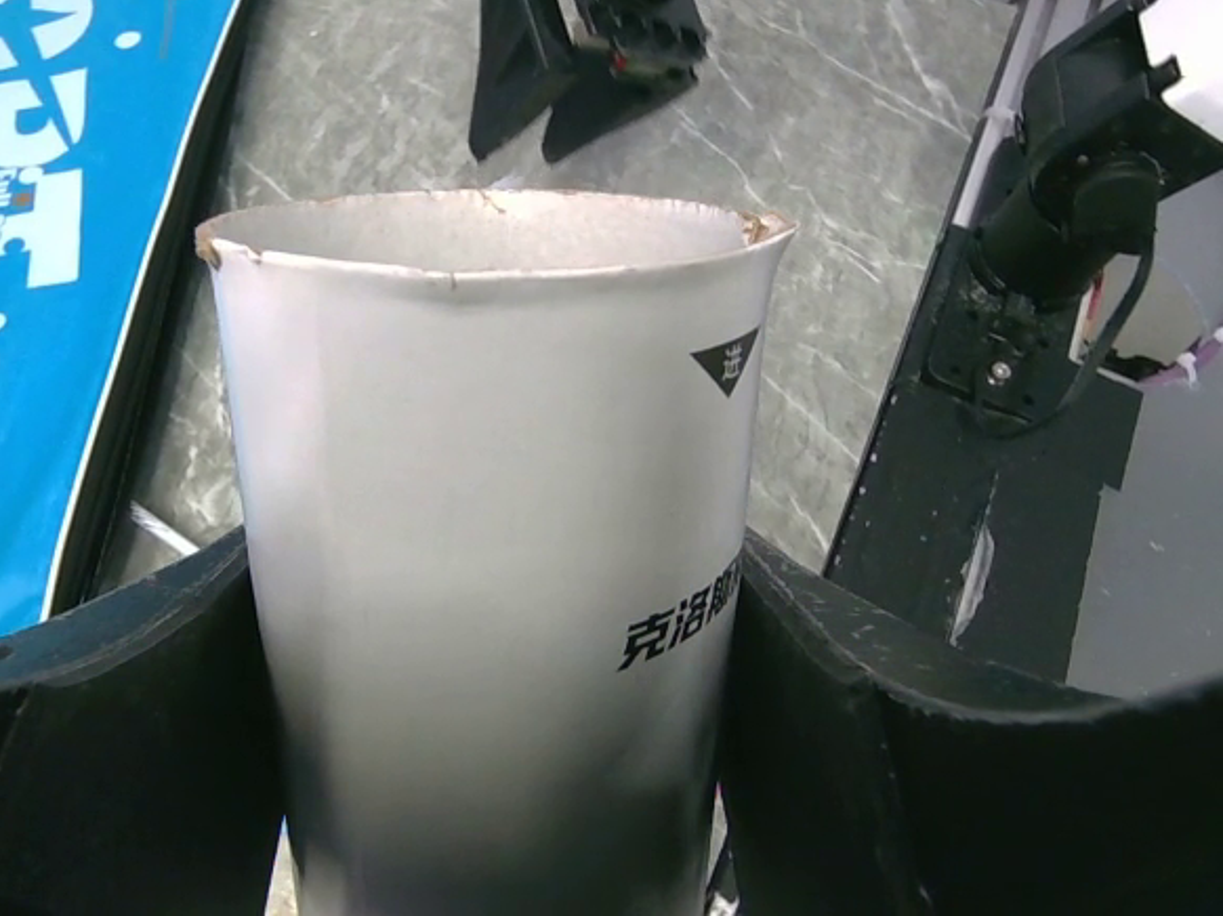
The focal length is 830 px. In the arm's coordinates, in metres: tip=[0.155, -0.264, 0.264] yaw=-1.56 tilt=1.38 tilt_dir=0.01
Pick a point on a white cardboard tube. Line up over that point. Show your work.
White cardboard tube: at (492, 389)
Going straight down, the gripper lands at: (518, 720)
Offset right in the image ≈ 0.000 m
Offset up in the image ≈ -0.019 m (as if seen from straight overhead; perspective puts the point's pixel above the landing spot)
Image right, in the arm's axes = (cos(yaw), sin(yaw)) = (cos(-1.56), sin(-1.56)) = (0.011, -1.000)
Image up, in the arm's axes = (-sin(yaw), cos(yaw)) = (1.000, 0.011)
Move = offset right * image right + offset up * image up = 0.000 * (0.011, -1.000) + (-0.019) * (1.000, 0.011) = (-0.019, 0.000) m
Target = tip + move = (0.155, -0.264) + (-0.019, 0.000) = (0.136, -0.264) m
Distance to move = sqrt((-0.019)^2 + 0.000^2) = 0.019 m
Lined up to begin with (within 0.02 m)? 0.019 < 0.02, so yes
